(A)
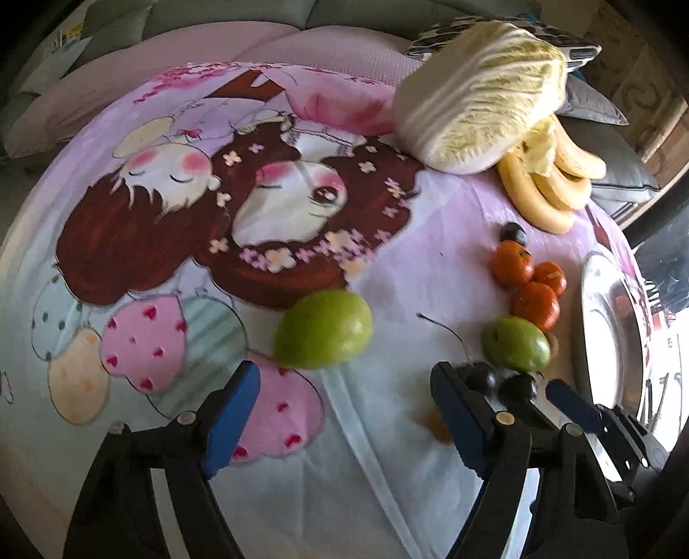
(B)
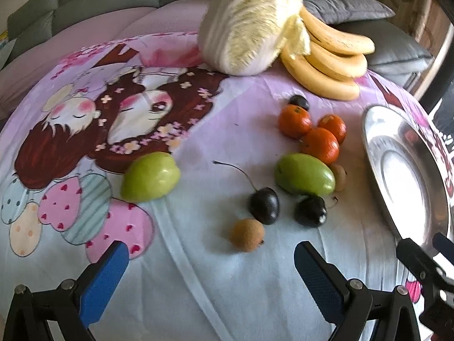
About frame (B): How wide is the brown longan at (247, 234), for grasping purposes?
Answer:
The brown longan at (247, 234) has a width of 2.6 centimeters.
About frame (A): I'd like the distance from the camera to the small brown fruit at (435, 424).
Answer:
The estimated depth of the small brown fruit at (435, 424) from the camera is 13.7 centimeters.
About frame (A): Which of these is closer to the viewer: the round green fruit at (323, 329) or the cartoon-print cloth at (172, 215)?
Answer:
Of the two, the round green fruit at (323, 329) and the cartoon-print cloth at (172, 215), the one nearest the camera is the round green fruit.
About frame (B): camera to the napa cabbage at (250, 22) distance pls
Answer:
As far as I can tell, the napa cabbage at (250, 22) is 15.3 centimeters from the camera.
